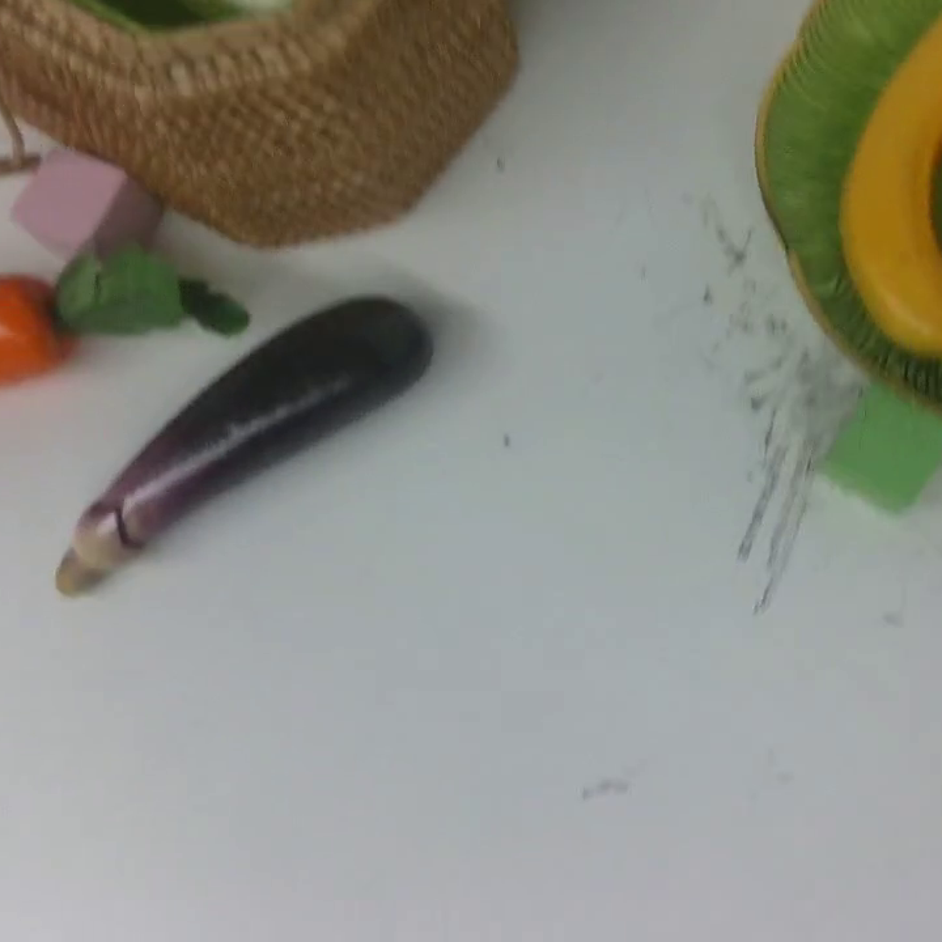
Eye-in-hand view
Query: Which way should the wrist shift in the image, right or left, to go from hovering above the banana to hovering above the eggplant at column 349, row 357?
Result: left
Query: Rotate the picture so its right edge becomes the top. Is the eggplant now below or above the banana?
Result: below
